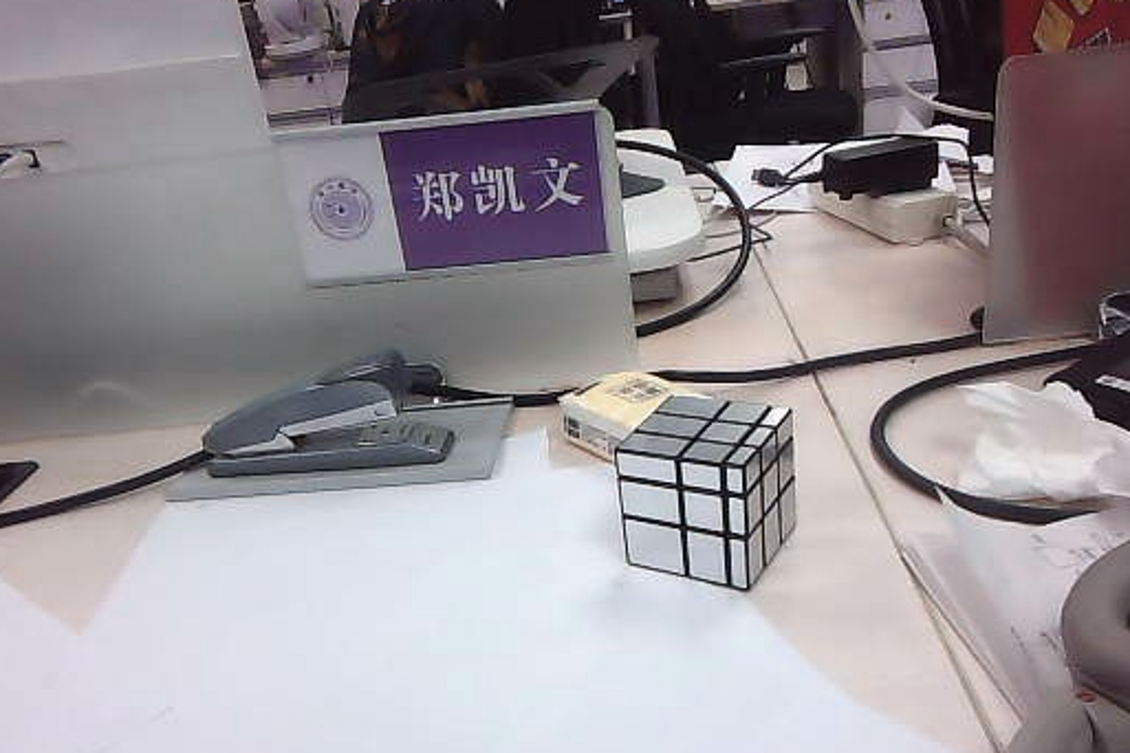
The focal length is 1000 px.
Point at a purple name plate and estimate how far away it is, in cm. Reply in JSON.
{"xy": [492, 192], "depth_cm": 56.1}
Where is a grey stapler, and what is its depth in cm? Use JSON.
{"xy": [340, 419], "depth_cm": 54.1}
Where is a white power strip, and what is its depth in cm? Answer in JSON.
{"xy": [908, 216], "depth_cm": 78.6}
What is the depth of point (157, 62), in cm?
67.5
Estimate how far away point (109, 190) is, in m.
0.580
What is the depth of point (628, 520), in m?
0.423
